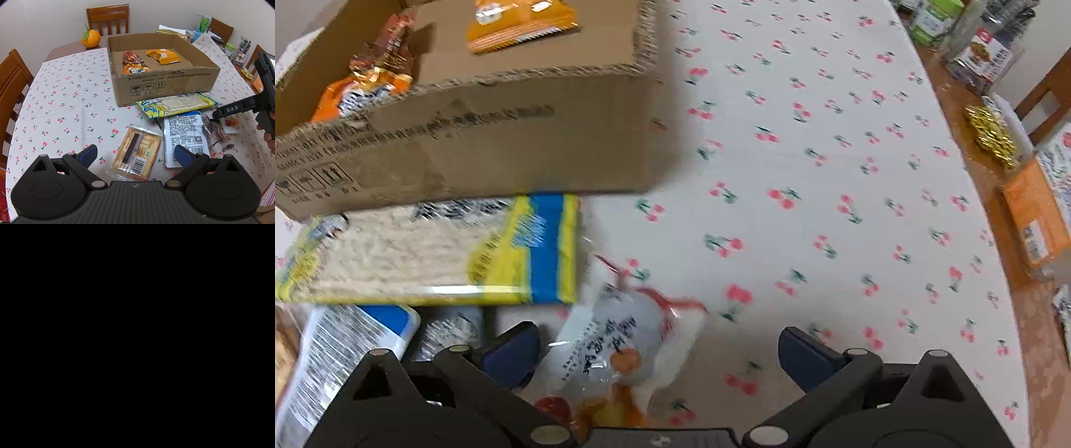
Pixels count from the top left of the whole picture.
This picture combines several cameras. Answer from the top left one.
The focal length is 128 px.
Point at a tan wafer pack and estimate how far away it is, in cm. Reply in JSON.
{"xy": [137, 152], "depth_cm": 19.1}
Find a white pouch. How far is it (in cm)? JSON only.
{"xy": [186, 130], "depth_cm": 20.2}
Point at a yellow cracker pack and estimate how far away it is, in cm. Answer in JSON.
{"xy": [177, 104], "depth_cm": 24.0}
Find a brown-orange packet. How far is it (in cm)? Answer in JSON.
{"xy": [133, 63], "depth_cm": 29.6}
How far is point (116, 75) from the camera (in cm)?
20.8
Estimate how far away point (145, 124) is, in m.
0.244
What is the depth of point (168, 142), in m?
0.195
